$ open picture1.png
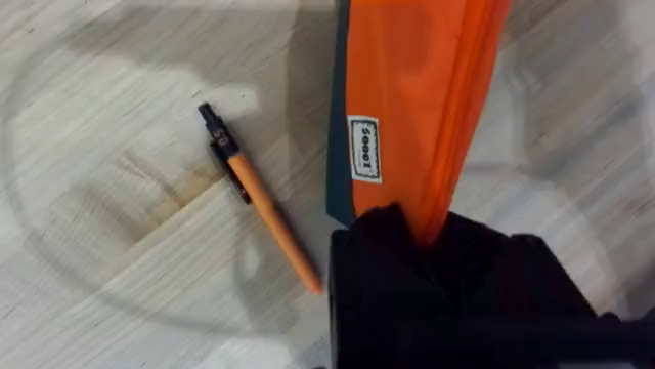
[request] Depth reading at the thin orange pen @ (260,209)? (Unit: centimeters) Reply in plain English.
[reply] Depth: 23.3 cm.
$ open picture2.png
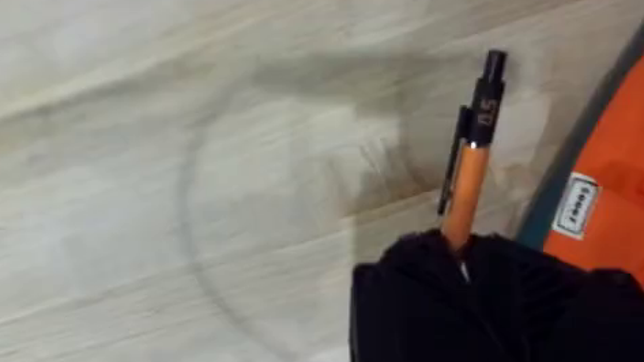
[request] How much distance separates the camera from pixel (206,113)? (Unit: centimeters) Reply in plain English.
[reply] Roughly 34.7 cm from the viewpoint.
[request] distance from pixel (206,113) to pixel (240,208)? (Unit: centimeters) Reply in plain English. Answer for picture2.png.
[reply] About 6.9 cm, straight-line.
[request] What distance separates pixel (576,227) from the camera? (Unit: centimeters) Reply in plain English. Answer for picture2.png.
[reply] Looks like 28.7 cm.
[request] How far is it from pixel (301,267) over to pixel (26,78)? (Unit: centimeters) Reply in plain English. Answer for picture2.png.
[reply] Estimated: 23.0 cm.
